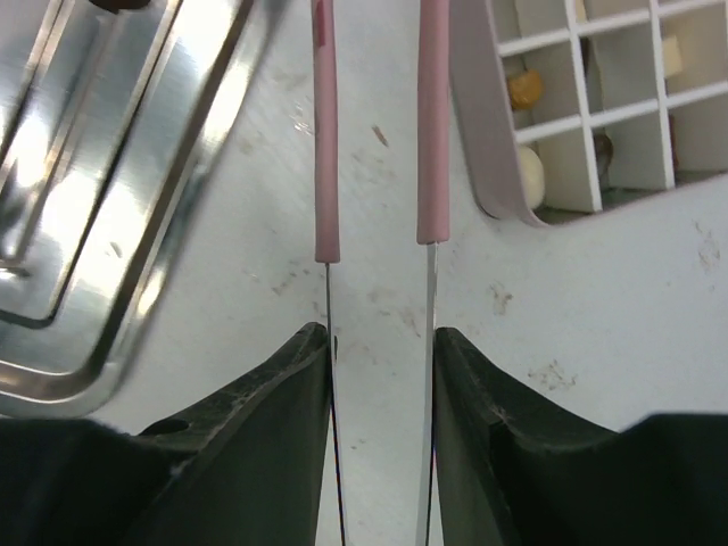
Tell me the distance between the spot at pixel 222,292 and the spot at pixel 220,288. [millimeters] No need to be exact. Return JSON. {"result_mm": 3}
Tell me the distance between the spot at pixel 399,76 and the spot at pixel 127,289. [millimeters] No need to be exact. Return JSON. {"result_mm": 181}
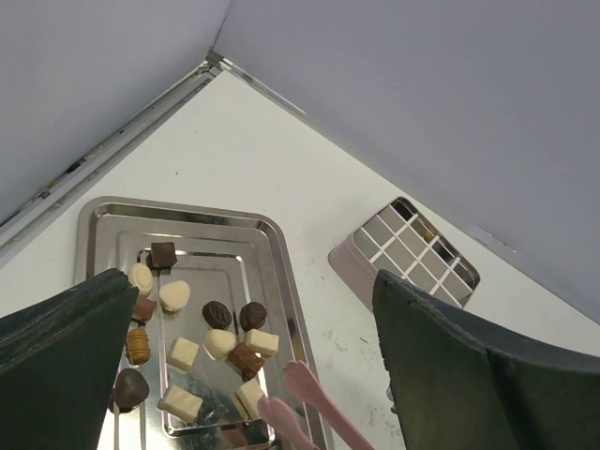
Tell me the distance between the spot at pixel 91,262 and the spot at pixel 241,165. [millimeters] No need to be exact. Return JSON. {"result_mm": 274}
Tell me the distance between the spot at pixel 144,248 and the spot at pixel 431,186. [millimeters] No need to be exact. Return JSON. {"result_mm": 571}
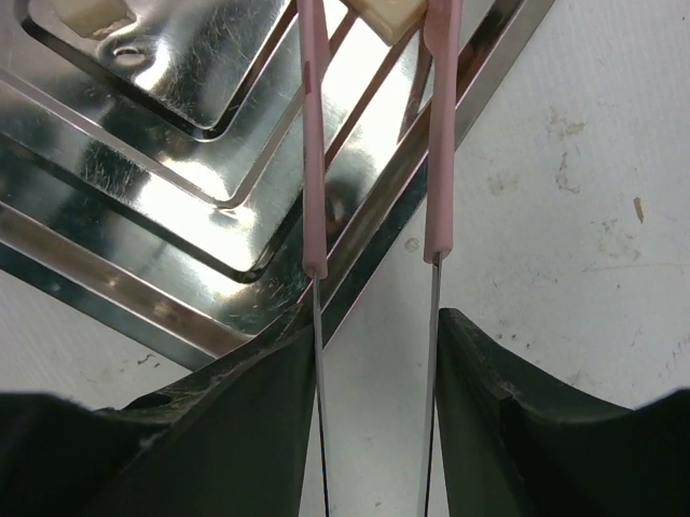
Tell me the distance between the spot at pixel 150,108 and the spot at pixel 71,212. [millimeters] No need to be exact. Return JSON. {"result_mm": 55}
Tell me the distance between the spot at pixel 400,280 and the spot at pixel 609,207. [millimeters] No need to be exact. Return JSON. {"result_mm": 104}
